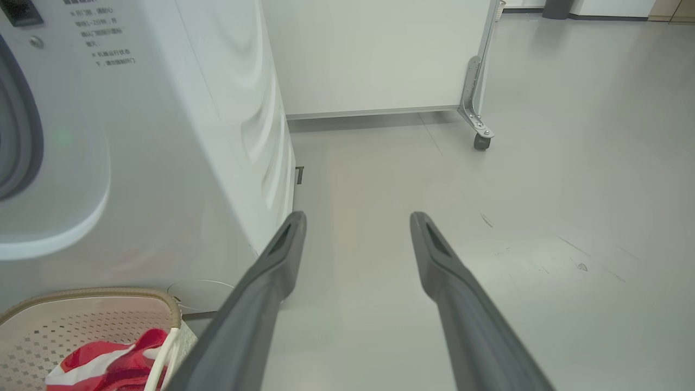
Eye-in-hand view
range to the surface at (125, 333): 43.2 centimetres.
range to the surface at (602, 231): 59.6 centimetres.
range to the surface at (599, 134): 89.2 centimetres.
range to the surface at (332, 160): 86.7 centimetres.
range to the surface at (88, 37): 18.0 centimetres.
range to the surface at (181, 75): 22.0 centimetres.
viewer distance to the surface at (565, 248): 56.9 centimetres.
